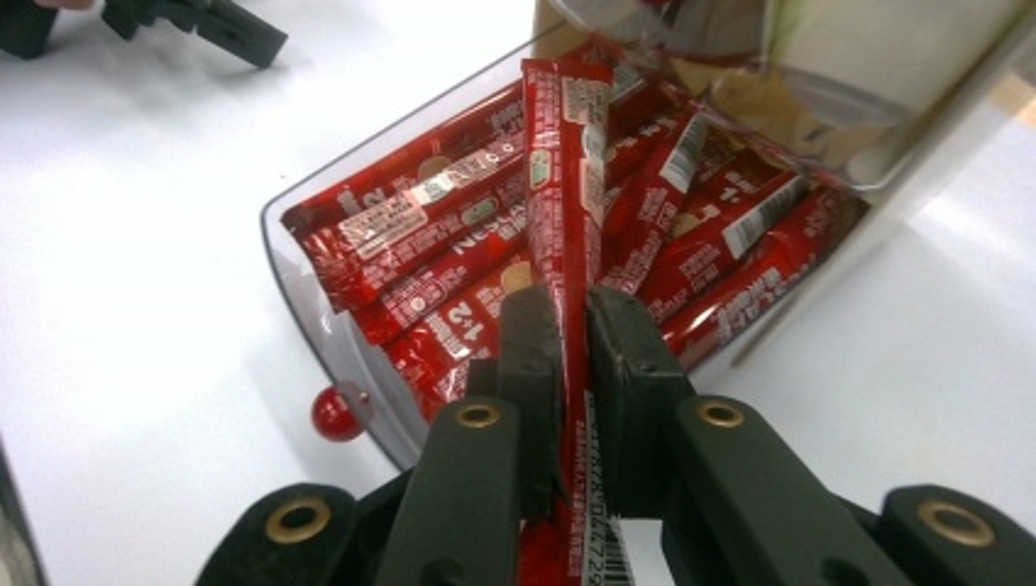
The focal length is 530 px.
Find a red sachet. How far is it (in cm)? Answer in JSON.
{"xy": [807, 235], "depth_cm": 14.9}
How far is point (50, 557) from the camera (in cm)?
16.0
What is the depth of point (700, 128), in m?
0.17
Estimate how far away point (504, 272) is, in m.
0.17
